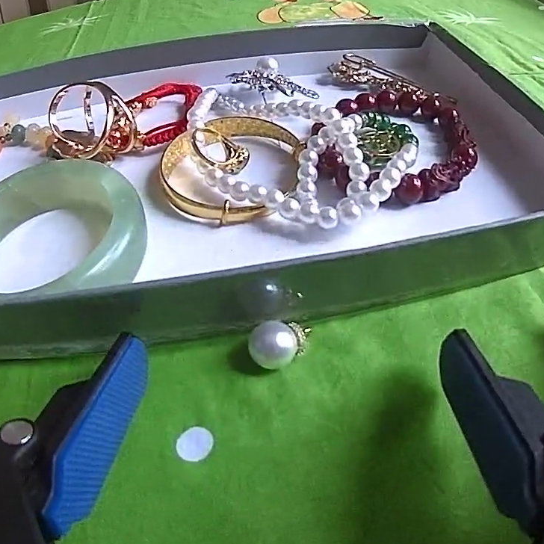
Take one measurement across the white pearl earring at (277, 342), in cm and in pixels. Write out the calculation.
Actual span ≈ 1.4 cm
Endpoints: (277, 320), (277, 369)
Apparent span = 369 - 320 = 49 px
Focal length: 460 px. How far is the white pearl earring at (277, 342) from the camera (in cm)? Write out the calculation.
Distance = focal length * actual span / apparent span = 460 * 1.4 / 49 = 13.1 cm
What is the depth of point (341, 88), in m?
0.250
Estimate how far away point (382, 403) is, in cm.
11.9
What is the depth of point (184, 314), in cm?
12.2
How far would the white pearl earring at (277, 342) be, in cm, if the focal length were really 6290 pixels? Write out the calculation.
Distance = focal length * actual span / apparent span = 6290 * 1.4 / 49 = 179.7 cm
